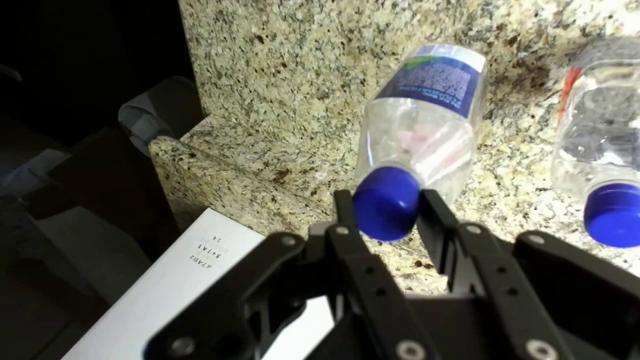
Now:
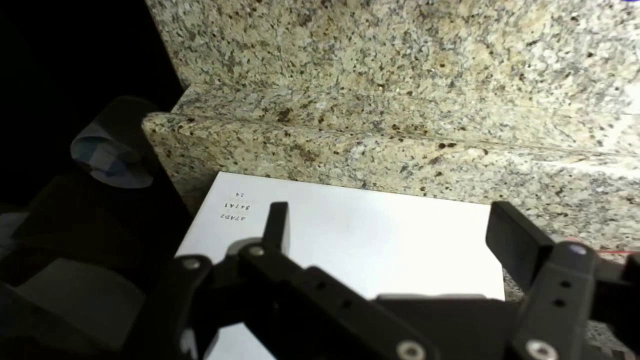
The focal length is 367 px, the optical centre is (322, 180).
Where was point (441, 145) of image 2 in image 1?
[418, 262]
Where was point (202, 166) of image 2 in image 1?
[194, 198]
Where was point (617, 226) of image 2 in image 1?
out of view
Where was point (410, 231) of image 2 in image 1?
hidden
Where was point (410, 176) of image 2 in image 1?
hidden
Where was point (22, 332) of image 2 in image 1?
[35, 256]
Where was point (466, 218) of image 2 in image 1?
hidden
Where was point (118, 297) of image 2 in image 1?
[122, 256]
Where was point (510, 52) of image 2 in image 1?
[518, 190]
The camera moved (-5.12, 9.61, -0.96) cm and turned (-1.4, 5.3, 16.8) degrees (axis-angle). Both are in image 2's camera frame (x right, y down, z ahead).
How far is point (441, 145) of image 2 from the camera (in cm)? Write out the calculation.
Match in image 1: (418, 262)
Lens distortion: small
Corrected for the turn = (418, 262) rotated by (1.4, -5.3, -16.8) degrees = (400, 226)
Parallax in y = 226 - 145 = 81 px
Pixels from centre = 226 - 180 = 46 px
Depth = (focal length * move down - pixels from centre * move ahead) / parallax = (367 * 9.61 - 46 * (-0.96)) / 81 = (3526.87 - (-44.16)) / 81 = 3571.03 / 81 = 44.1 cm
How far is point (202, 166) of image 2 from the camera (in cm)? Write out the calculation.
Match in image 1: (194, 198)
Lens distortion: small
Corrected for the turn = (194, 198) rotated by (1.4, -5.3, -16.8) degrees = (165, 232)
Parallax in y = 232 - 166 = 66 px
Pixels from centre = 232 - 180 = 52 px
Depth = (focal length * move down - pixels from centre * move ahead) / parallax = (367 * 9.61 - 52 * (-0.96)) / 66 = (3526.87 - (-49.92)) / 66 = 3576.79 / 66 = 54.2 cm
